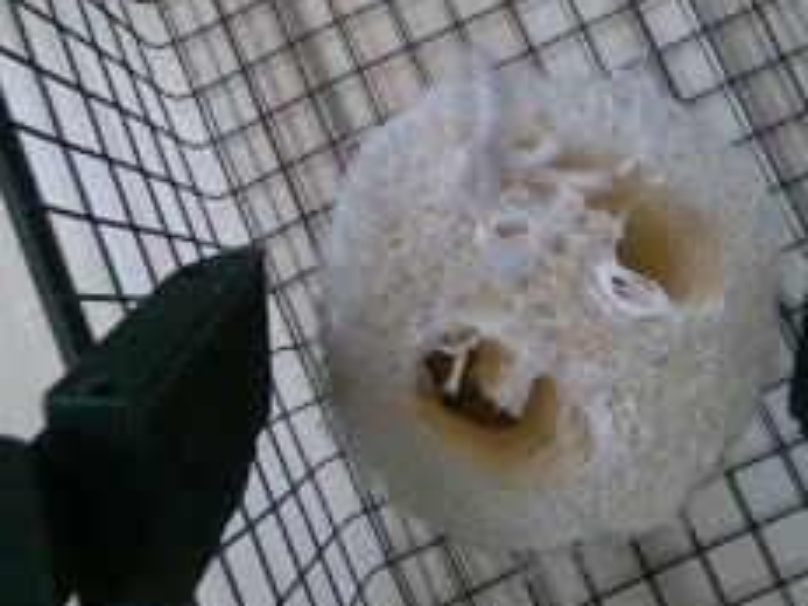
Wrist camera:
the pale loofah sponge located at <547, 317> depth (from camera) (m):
0.094
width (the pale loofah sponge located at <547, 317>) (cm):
5.7
